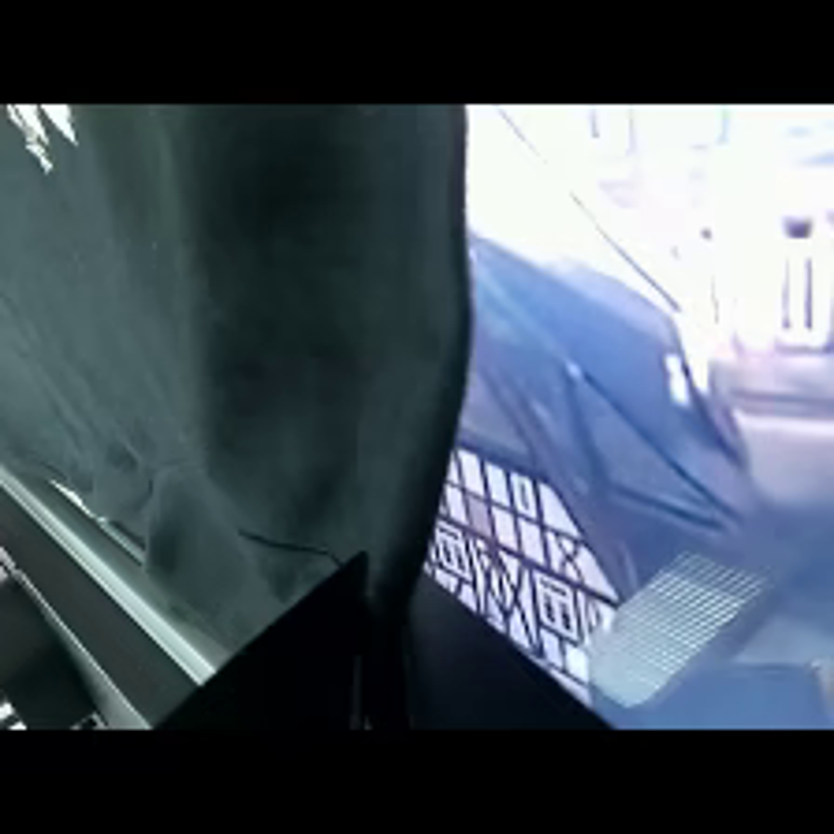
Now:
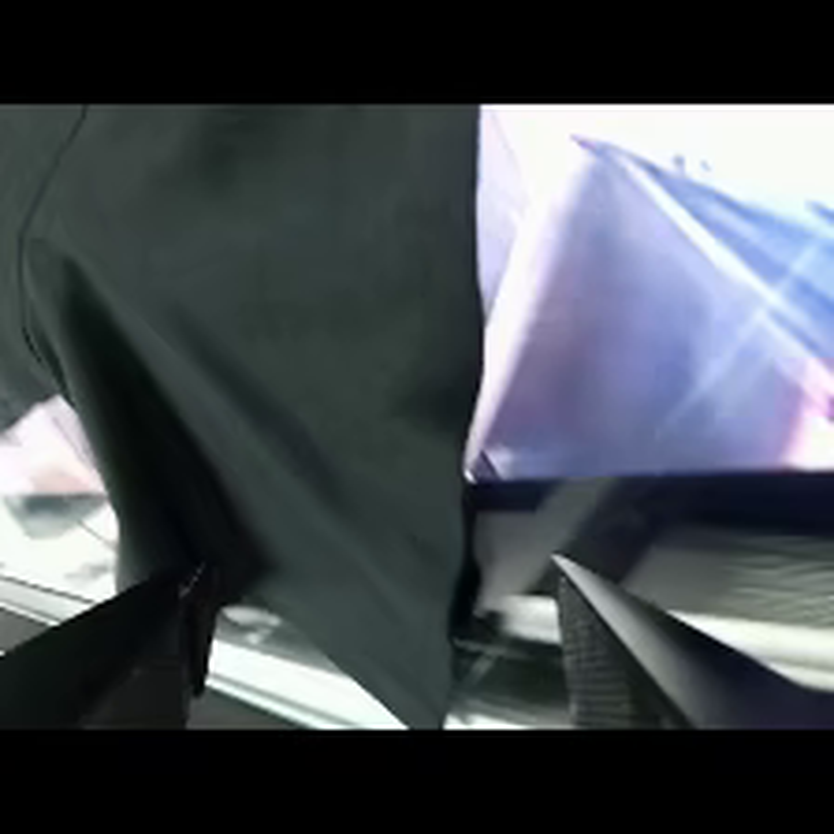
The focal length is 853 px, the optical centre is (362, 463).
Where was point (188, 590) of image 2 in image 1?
on the gripper
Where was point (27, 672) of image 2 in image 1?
on the gripper
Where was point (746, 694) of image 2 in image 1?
on the gripper
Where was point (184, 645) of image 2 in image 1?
on the gripper
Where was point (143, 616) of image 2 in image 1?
on the gripper
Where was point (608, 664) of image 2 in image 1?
on the gripper
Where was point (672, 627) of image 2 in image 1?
on the gripper
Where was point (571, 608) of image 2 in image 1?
on the gripper
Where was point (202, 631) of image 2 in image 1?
on the gripper
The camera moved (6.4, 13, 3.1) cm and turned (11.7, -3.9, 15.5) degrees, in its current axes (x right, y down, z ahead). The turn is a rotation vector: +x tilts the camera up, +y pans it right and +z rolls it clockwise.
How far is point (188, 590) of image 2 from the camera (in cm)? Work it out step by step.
In image 1: it moves with the camera, so can't triangulate
Estimated depth ≈ 14.5 cm
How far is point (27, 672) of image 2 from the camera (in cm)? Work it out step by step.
In image 1: it moves with the camera, so can't triangulate
Estimated depth ≈ 11.0 cm
